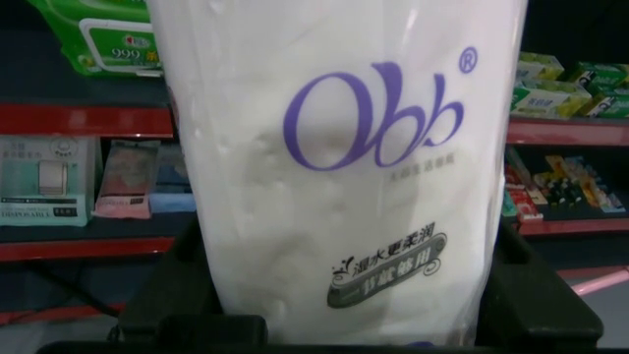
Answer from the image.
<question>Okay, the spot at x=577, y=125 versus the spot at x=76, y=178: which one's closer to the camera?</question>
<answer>spot at x=577, y=125</answer>
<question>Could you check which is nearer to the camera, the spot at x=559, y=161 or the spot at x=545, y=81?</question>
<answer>spot at x=545, y=81</answer>
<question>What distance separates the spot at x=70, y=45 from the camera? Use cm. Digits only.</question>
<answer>39.2</answer>
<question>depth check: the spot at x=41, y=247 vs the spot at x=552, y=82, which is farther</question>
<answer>spot at x=41, y=247</answer>
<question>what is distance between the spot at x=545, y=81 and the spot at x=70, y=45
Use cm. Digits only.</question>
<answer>68.2</answer>
